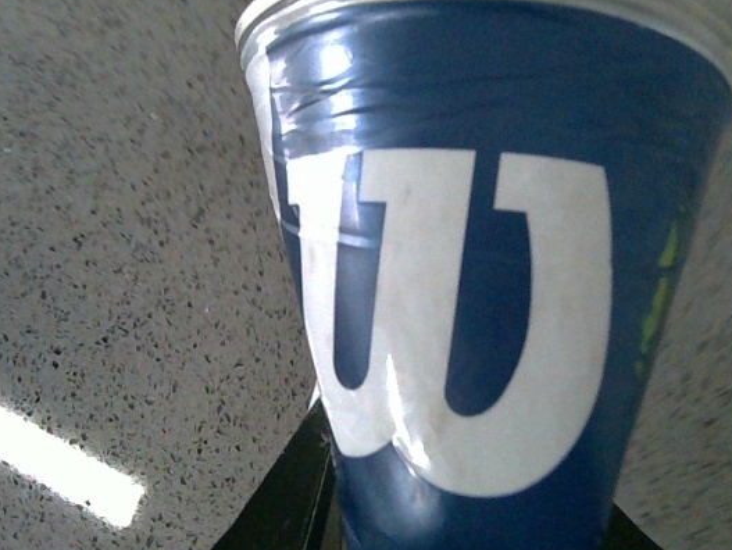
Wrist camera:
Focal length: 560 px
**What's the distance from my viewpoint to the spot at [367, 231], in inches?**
It's roughly 2.5 in from the lens.

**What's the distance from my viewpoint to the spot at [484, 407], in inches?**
It's roughly 2.4 in from the lens.

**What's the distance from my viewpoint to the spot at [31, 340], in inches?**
It's roughly 7.7 in from the lens.

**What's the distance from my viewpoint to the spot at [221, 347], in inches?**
It's roughly 7.3 in from the lens.

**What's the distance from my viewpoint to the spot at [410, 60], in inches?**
It's roughly 2.4 in from the lens.

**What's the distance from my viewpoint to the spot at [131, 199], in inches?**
It's roughly 7.6 in from the lens.

